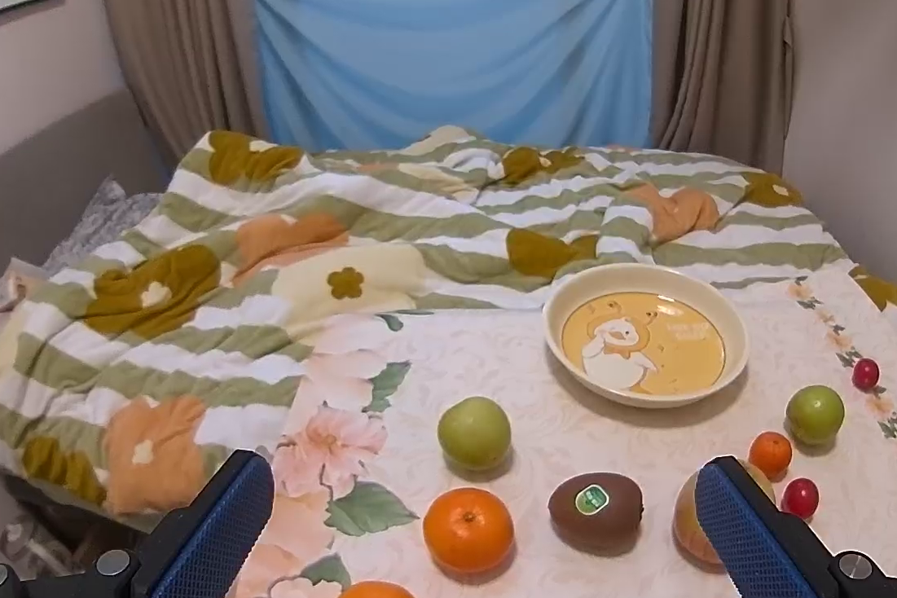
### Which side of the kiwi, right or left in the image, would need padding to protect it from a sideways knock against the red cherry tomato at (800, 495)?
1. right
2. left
1

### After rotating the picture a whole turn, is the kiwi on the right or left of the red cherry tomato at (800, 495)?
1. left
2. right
1

